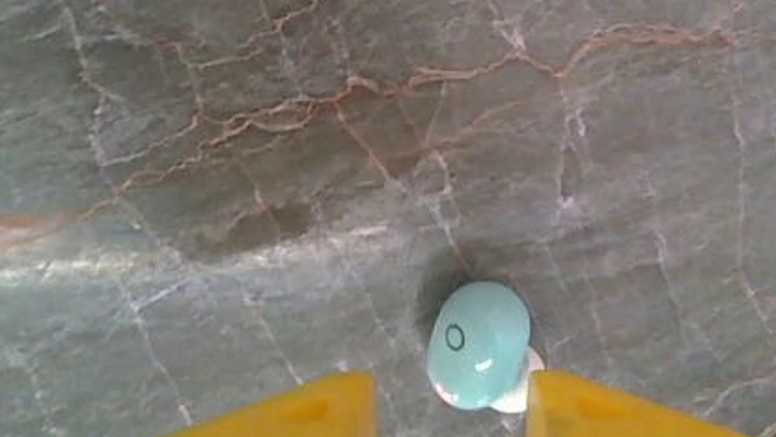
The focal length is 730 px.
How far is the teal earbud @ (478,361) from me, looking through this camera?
Somewhere near 11.8 cm.
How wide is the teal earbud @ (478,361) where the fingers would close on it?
That'd be about 1.6 cm.
